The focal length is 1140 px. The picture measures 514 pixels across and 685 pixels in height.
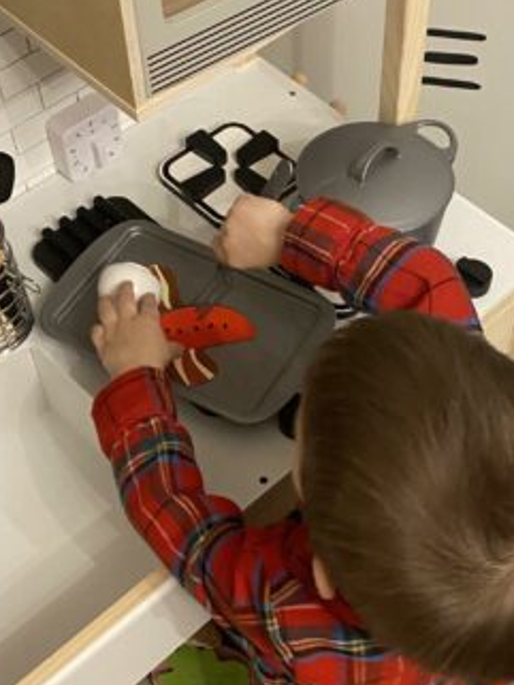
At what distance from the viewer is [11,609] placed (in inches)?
43.9

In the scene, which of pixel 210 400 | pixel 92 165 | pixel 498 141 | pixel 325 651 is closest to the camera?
pixel 325 651

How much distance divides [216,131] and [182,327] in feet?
1.09

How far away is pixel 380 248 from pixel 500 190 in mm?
738

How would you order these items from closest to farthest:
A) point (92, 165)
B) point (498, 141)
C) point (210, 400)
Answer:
1. point (210, 400)
2. point (92, 165)
3. point (498, 141)

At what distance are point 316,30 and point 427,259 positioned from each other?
0.61 meters

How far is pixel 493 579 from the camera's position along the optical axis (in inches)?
29.6

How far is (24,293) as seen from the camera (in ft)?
3.75

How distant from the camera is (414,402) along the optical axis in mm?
767

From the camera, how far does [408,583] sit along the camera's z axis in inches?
29.7

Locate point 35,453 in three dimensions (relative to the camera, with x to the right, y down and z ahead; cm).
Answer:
(-24, 12, 122)

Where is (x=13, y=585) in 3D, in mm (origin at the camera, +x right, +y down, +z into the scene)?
(-241, 241, 1131)

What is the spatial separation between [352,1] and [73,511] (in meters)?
0.76

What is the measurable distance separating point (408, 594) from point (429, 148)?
1.82 feet

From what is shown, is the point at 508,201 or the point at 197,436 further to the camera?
the point at 508,201

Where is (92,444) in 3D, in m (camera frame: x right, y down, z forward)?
(-0.17, 0.11, 1.18)

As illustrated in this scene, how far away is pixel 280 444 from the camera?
110cm

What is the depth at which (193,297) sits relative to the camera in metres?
1.17

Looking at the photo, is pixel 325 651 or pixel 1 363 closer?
pixel 325 651

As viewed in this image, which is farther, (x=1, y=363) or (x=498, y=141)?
(x=498, y=141)

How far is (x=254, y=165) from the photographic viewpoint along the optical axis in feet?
4.27

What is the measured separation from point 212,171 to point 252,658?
0.54 metres

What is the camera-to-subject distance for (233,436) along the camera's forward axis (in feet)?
3.65
